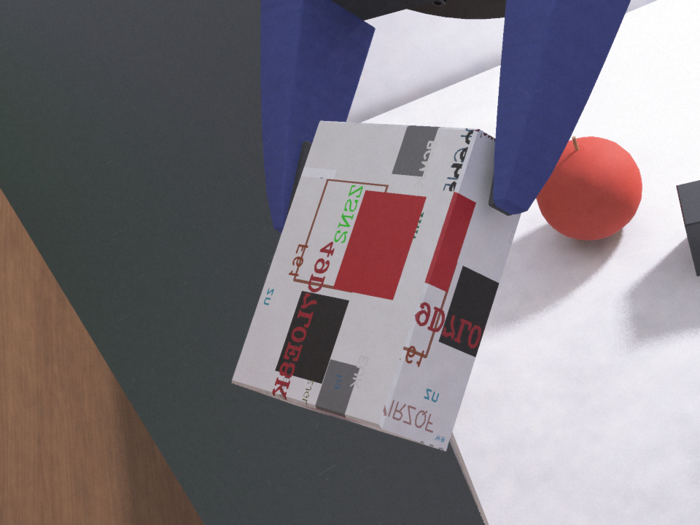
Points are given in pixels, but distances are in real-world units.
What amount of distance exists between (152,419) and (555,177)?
5.489 feet

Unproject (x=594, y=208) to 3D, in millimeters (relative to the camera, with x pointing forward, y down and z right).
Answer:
(882, -34, 155)

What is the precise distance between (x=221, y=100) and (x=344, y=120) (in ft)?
9.451

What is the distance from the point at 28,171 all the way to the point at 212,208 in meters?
0.635

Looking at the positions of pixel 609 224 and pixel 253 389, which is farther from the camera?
pixel 609 224

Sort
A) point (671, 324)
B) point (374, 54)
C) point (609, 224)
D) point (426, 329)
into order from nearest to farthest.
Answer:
point (426, 329), point (671, 324), point (609, 224), point (374, 54)

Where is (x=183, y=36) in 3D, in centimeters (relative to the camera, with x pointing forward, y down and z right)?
(361.9, -58.9, -43.3)

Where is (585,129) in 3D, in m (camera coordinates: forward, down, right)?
(1.022, -0.098, 0.173)

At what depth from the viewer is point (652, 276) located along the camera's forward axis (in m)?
0.875

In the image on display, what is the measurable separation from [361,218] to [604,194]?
1.726 feet

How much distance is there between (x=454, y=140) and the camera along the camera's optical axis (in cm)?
36.1

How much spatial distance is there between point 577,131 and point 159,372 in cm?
164.7

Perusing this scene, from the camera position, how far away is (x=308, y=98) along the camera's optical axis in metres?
0.427

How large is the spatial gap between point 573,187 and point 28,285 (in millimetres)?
445

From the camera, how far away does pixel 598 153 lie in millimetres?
887

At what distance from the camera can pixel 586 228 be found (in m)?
0.892

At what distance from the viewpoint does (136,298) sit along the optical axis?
108.88 inches

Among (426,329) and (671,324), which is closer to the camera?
(426,329)

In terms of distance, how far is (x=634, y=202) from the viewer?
89.3cm

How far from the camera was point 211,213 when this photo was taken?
2.916 meters

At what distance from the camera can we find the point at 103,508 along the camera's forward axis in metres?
1.038

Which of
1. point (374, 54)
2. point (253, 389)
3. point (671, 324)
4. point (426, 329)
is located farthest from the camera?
point (374, 54)
